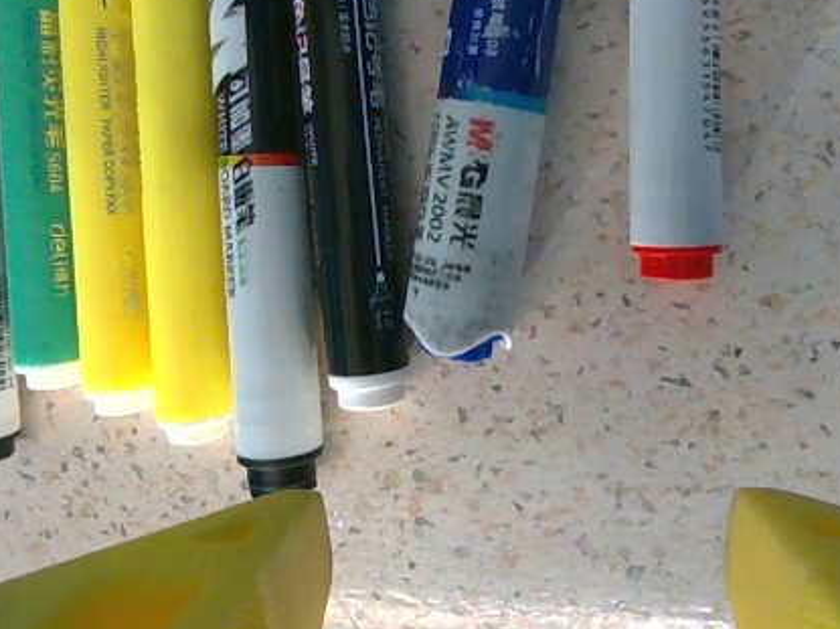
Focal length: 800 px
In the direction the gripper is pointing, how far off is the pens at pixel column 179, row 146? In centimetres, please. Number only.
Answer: 7.4
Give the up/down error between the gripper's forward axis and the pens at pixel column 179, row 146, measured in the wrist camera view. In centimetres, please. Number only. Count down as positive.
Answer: -2.1
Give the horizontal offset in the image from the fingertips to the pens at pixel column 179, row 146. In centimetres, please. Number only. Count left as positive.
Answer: +6.6
